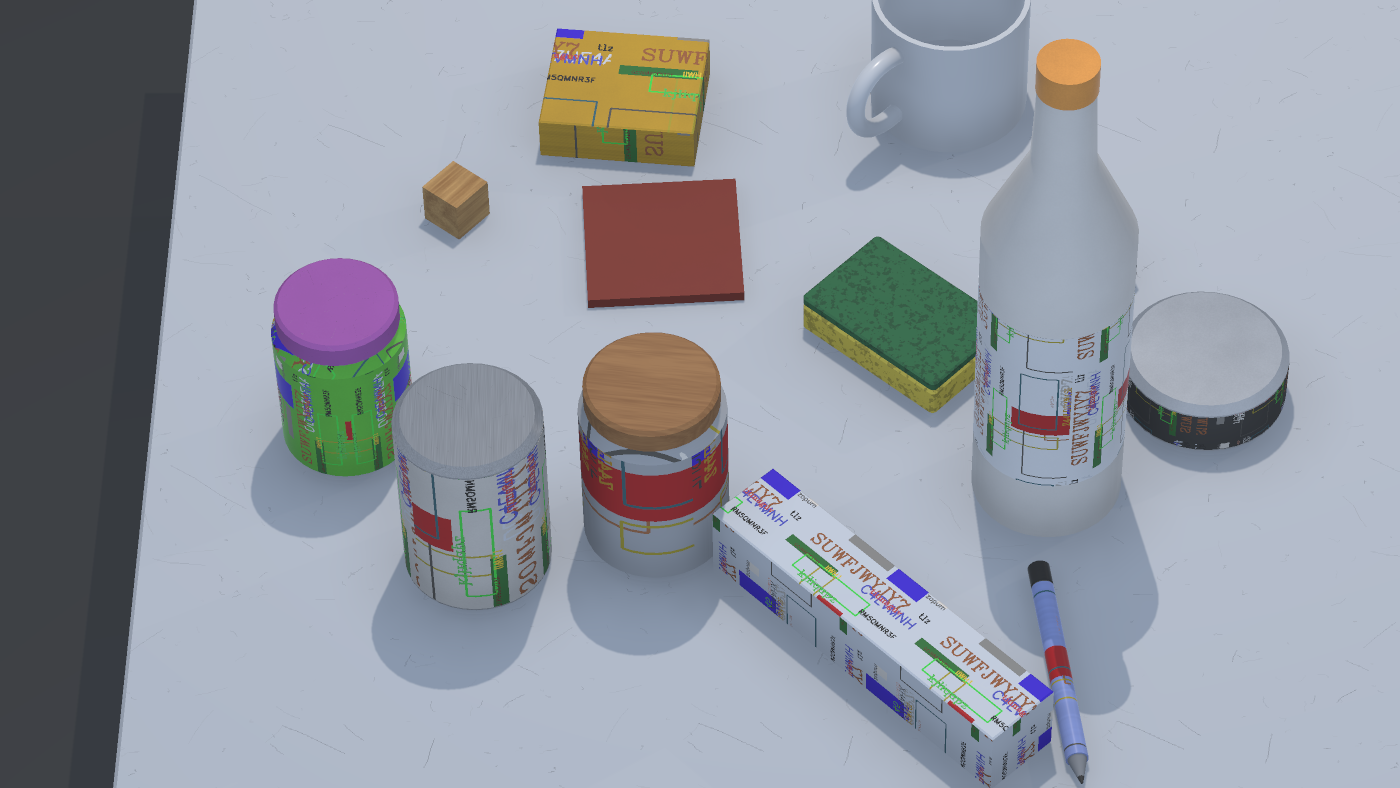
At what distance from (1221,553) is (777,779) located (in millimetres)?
263

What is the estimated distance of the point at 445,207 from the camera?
2645 mm

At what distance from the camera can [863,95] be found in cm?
264.0

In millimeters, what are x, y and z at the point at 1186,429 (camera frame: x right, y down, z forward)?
(247, 18, 2535)

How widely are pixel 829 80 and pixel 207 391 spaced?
0.39m

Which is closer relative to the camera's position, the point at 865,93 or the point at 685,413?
the point at 685,413

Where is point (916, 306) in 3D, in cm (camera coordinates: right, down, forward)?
(11.2, -4.5, 258.6)

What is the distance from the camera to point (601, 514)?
8.122 feet

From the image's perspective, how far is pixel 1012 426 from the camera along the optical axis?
8.072 feet

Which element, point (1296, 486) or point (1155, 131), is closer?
point (1296, 486)

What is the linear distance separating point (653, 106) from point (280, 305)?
28.6 centimetres

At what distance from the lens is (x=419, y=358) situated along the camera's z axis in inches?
102.42

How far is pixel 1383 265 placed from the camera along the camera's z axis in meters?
2.63

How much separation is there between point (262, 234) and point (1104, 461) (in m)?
0.48

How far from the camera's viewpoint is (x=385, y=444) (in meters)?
2.53

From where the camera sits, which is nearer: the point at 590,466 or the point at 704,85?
the point at 590,466

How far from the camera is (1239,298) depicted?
2.58 meters

